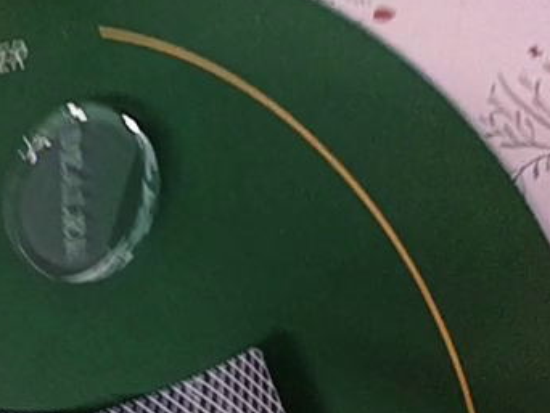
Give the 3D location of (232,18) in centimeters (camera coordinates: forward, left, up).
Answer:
(17.7, 1.3, 6.3)

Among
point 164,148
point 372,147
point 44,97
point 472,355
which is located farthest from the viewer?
point 44,97

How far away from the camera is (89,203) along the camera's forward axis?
170 millimetres

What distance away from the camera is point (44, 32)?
8.04 inches

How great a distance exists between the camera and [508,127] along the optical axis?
0.144 meters

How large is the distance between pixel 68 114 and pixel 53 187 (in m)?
0.026

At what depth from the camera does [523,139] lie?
0.142 metres

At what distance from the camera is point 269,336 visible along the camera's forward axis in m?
0.150

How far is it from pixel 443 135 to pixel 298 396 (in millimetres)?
82

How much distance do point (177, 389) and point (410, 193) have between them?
87 millimetres

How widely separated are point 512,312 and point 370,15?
0.319 feet

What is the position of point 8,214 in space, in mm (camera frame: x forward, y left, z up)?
(179, 94, -2)

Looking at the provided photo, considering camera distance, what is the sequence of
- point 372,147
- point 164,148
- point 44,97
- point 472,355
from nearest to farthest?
point 472,355 → point 372,147 → point 164,148 → point 44,97

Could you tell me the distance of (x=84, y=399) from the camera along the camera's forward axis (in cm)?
16.3

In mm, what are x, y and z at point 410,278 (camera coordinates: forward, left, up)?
(142, -36, -19)

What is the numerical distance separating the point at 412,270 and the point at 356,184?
29 millimetres

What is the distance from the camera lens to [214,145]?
16.8 cm

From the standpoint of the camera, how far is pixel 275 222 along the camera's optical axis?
15.7cm

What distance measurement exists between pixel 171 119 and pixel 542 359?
0.433 ft

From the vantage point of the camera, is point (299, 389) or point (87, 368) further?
point (87, 368)

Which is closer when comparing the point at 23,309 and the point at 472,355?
the point at 472,355

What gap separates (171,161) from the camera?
0.171 meters

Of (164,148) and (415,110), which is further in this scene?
(164,148)
